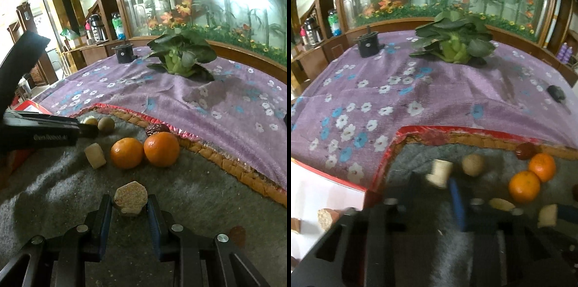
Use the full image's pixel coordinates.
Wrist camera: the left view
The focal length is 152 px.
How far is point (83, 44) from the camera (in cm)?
146.1
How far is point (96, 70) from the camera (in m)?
0.43
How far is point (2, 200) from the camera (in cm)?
16.1
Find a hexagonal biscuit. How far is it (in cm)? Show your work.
Pixel: (130, 198)
Edge pixels: (121, 212), (140, 184)
Size in pixels = √((140 - 121)² + (212 - 184)²) = 34 px
Real size ≈ 2.7 cm
Distance from the camera = focal length × real size / size in pixels = 152 × 2.7 / 34 = 12.1 cm
